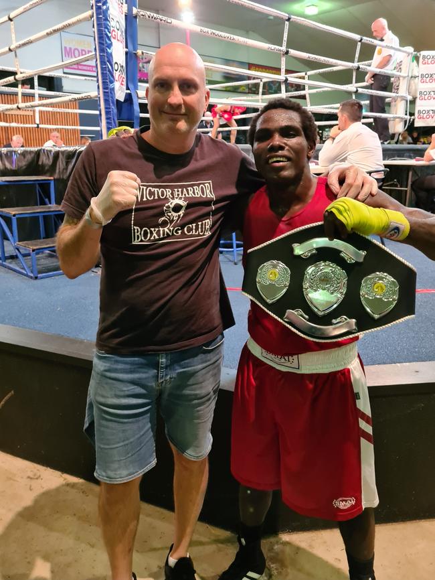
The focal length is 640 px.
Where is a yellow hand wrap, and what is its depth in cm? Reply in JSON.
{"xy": [370, 219], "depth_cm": 172.4}
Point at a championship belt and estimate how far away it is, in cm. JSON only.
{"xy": [329, 283], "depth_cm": 182.7}
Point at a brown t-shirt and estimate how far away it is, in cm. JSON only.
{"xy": [162, 240], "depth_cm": 191.3}
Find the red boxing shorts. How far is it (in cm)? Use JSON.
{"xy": [304, 430], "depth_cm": 194.5}
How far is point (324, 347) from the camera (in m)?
1.920
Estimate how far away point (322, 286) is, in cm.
183.0
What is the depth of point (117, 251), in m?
1.909
